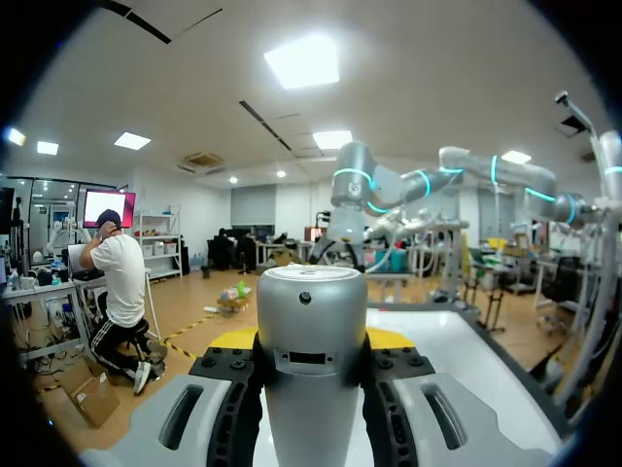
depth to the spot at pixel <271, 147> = 11 feet.
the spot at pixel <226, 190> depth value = 19 feet.
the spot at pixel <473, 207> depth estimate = 12 feet.
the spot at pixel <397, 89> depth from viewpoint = 6 feet.
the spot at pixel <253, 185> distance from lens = 18 feet.
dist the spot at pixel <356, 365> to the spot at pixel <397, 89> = 8 feet.
